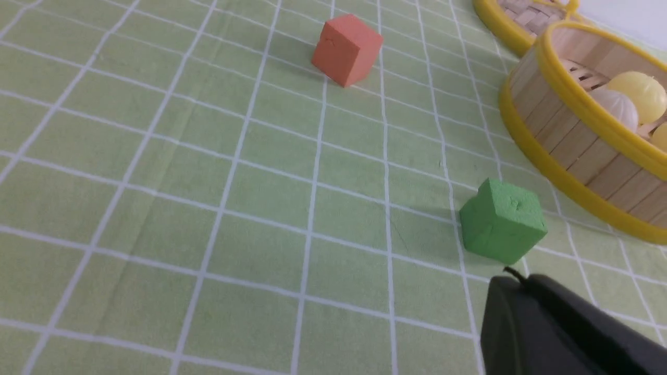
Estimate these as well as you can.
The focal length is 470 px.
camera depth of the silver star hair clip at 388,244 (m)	Not found.
depth of the basket wall at 573,140 (m)	0.352
depth to the surface at 349,194 (m)	0.276
lens-to-surface at 529,317 distance (m)	0.095
